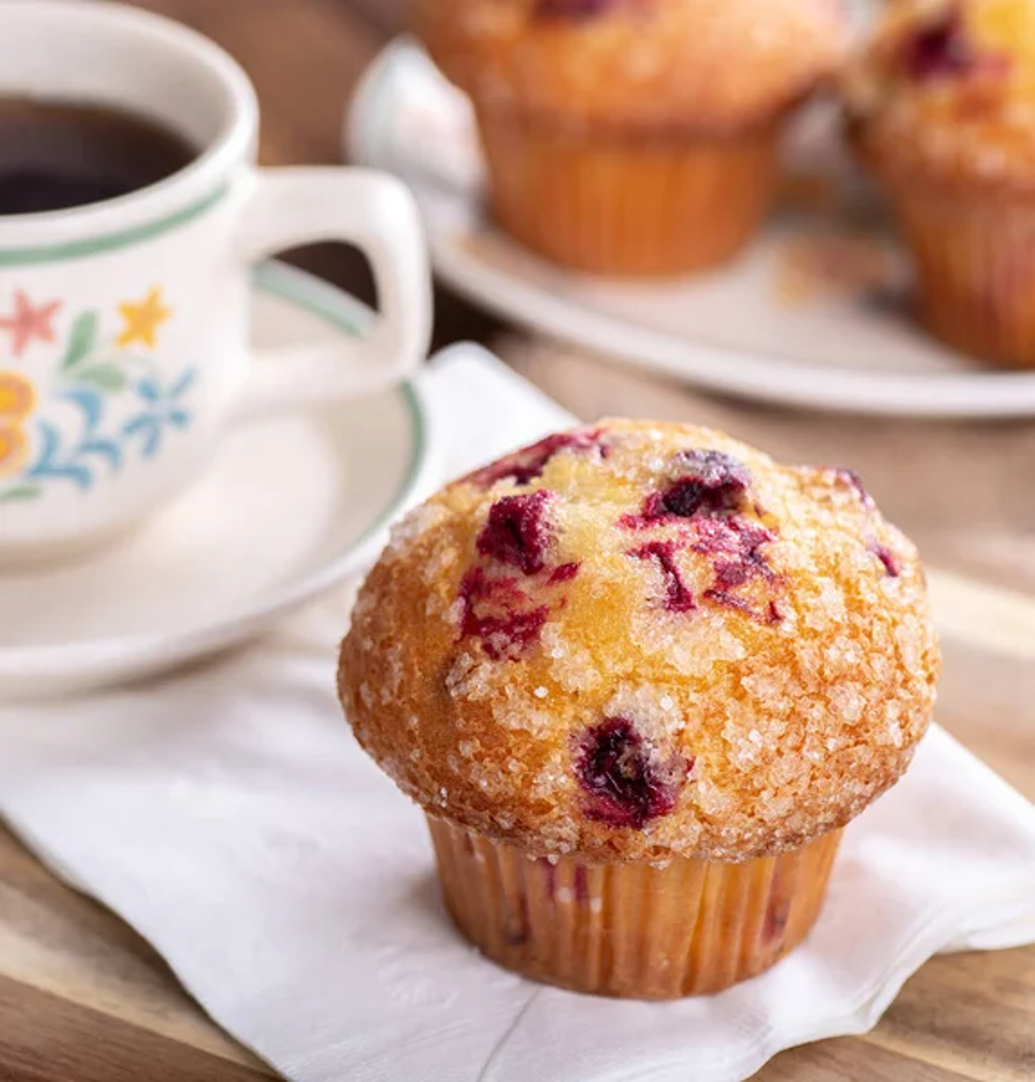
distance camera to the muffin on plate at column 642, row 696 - 39.6 cm
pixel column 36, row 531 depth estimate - 48.9 cm
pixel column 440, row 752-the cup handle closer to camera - pixel column 440, row 752
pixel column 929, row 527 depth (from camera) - 54.5 cm
